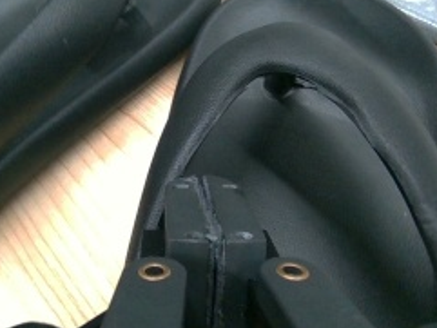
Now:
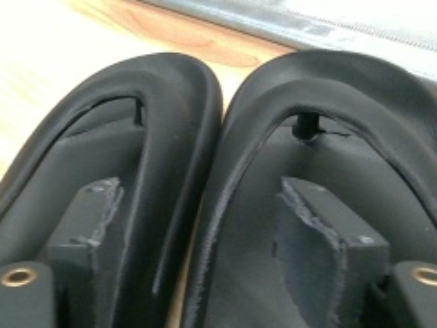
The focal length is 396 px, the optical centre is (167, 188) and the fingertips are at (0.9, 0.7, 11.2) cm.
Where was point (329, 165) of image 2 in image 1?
[302, 128]
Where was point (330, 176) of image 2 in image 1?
[303, 141]
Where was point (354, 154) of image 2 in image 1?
[332, 116]
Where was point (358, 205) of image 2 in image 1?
[330, 177]
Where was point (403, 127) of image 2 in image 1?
[392, 92]
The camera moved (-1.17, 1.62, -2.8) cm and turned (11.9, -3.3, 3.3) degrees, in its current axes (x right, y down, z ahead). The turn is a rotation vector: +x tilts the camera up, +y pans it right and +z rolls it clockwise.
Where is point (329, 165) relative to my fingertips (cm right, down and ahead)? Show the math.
Same point in image 1: (302, 128)
Lens distortion: small
Corrected for the turn = (302, 128) rotated by (-11.9, 3.3, -3.3) degrees = (325, 202)
Disparity in y = 202 − 165 = 37 px
Pixels from centre = 202 − 188 = 14 px
Depth = (focal length × move down − pixels from centre × move ahead) ÷ disparity = (396 × 1.62 − 14 × (-2.8)) ÷ 37 = (641.52 − (-39.2)) ÷ 37 = 680.72 ÷ 37 = 18.4 cm
Right of the camera = (x − centre x) × depth ÷ focal length = (329 − 167) × 18.4 ÷ 396 = 7.5 cm
Down from the camera = (y − centre y) × depth ÷ focal length = (165 − 188) × 18.4 ÷ 396 = -1.1 cm
From the fingertips = (right, down, depth) − fingertips = (7.5, -1.1, 18.4) − (0.9, 0.7, 11.2) = (6.6, -1.8, 7.2) cm
Between the fingers? no
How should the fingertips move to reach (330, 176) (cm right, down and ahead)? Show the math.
Same point in image 1: (303, 141)
Lens distortion: small
Corrected for the turn = (303, 141) rotated by (-11.9, 3.3, -3.3) degrees = (328, 215)
Disparity in y = 215 − 176 = 39 px
Pixels from centre = 215 − 188 = 27 px
Depth = (focal length × move down − pixels from centre × move ahead) ÷ disparity = (396 × 1.62 − 27 × (-2.8)) ÷ 39 = (641.52 − (-75.6)) ÷ 39 = 717.12 ÷ 39 = 18.4 cm
Right of the camera = (x − centre x) × depth ÷ focal length = (330 − 167) × 18.4 ÷ 396 = 7.6 cm
Down from the camera = (y − centre y) × depth ÷ focal length = (176 − 188) × 18.4 ÷ 396 = -0.6 cm
From the fingertips = (right, down, depth) − fingertips = (7.6, -0.6, 18.4) − (0.9, 0.7, 11.2) = (6.7, -1.3, 7.2) cm
Between the fingers? no
